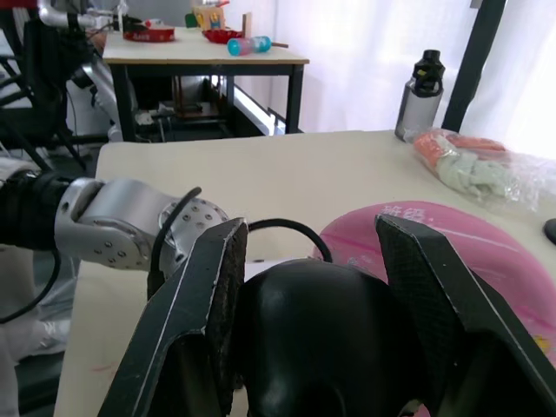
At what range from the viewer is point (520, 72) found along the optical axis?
0.752 m

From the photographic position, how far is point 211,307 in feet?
0.201

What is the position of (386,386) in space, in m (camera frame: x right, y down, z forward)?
(0.020, 0.033, 0.063)

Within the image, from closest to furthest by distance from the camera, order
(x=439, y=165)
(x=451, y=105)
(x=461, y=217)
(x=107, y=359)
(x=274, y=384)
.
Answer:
(x=274, y=384) < (x=461, y=217) < (x=107, y=359) < (x=439, y=165) < (x=451, y=105)

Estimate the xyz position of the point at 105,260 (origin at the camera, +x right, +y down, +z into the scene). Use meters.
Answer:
(-0.128, 0.039, 0.253)

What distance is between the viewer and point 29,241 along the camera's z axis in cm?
26.1

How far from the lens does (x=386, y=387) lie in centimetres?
6.3

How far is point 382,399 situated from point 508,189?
0.607 meters

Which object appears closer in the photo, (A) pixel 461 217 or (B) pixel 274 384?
(B) pixel 274 384

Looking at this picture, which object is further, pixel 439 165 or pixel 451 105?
pixel 451 105

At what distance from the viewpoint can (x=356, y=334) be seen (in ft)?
0.217

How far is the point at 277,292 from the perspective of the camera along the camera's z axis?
7.4 cm

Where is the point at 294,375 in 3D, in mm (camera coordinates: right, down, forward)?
(3, 30, 62)

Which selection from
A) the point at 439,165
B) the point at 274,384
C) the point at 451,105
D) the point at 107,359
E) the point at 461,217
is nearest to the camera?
the point at 274,384

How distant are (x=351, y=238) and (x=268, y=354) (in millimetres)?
206

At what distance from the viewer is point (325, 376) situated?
0.061 meters

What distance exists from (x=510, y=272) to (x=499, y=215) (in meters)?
0.395

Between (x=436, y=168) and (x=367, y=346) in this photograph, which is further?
(x=436, y=168)

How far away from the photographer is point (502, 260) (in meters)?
0.209

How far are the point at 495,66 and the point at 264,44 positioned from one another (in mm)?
951

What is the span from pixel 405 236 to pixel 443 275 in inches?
0.62

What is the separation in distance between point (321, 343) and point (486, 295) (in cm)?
3.1

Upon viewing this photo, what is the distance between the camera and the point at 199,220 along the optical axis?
24.7 cm
